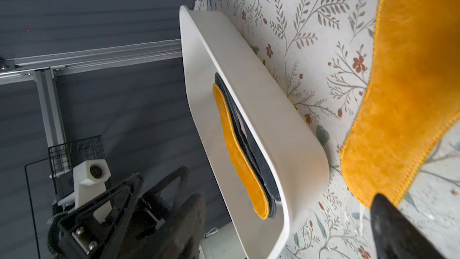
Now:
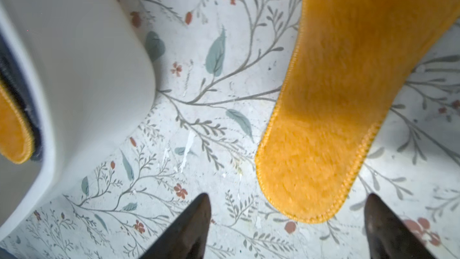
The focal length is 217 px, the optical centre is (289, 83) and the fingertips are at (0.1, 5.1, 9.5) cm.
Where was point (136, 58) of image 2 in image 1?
[314, 147]
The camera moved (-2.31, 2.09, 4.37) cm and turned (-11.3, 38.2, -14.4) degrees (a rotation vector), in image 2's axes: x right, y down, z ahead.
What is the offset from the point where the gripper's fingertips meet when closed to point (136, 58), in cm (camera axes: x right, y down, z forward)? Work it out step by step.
In image 1: (314, 147)
Lens distortion: small, but non-square pixels can throw off triangulation
Depth: about 14.8 cm
Right of the camera = (x - centre x) * depth / focal length = (136 - 289) * 14.8 / 217 = -10.4 cm
Down from the camera = (y - centre y) * depth / focal length = (58 - 83) * 14.8 / 217 = -1.7 cm
Offset = (right, down, depth) - fingertips = (-10.4, -1.7, 14.8) - (0.1, 5.1, 9.5) = (-10.5, -6.8, 5.3) cm
If I closed now, would that point be between the fingertips? no
